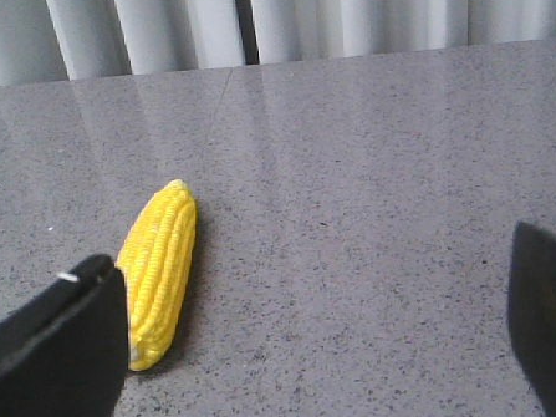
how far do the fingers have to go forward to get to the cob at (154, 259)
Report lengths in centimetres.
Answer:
Approximately 24.3 cm.
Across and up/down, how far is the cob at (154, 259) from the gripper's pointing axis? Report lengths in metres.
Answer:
Left by 0.105 m and down by 0.149 m.
